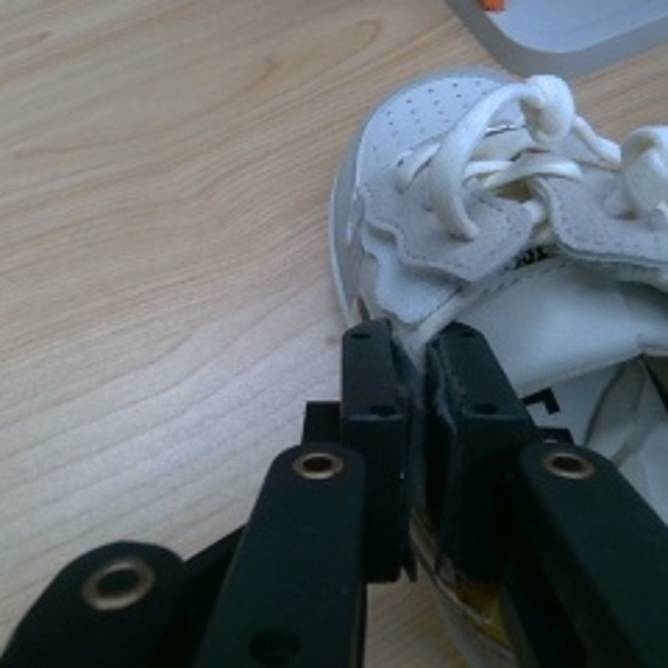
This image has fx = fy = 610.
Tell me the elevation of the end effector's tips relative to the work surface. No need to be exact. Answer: 5 cm.
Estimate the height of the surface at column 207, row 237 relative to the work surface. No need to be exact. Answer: 0 cm.
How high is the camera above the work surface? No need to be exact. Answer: 16 cm.
